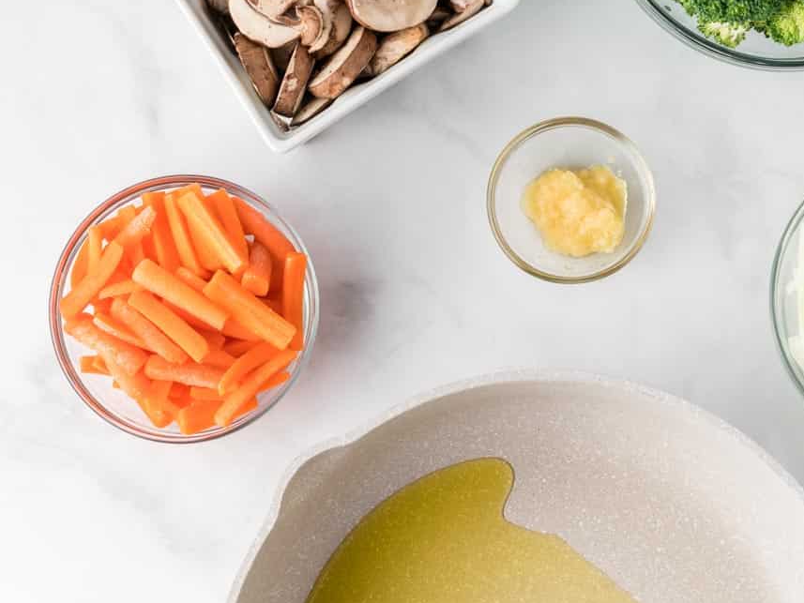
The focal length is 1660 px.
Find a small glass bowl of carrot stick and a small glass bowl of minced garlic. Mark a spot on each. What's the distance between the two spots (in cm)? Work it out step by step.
Small glass bowl of carrot stick: pixel (183, 308), depth ~ 63.9 cm
Small glass bowl of minced garlic: pixel (570, 200), depth ~ 68.4 cm
Offset in the image plane ~ 15.7 cm
Depth offset = 68.4 - 63.9 = 4.5 cm
Total distance = sqrt(offset in the image plane**2 + depth offset**2) = sqrt(15.7**2 + 4.5**2) = 16.3 cm
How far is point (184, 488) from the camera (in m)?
0.704
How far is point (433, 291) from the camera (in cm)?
70.5
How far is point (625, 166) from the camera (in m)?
0.700
